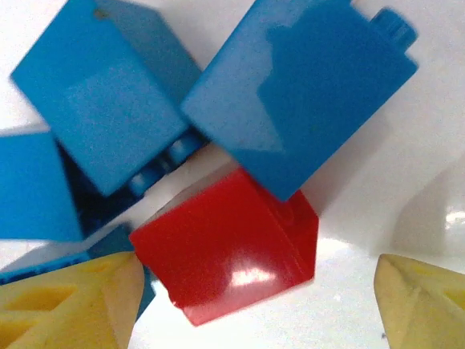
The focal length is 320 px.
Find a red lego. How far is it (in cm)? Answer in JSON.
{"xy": [232, 245], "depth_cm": 7.5}
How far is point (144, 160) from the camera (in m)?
0.074
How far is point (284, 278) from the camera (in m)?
0.075
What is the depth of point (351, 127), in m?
0.063
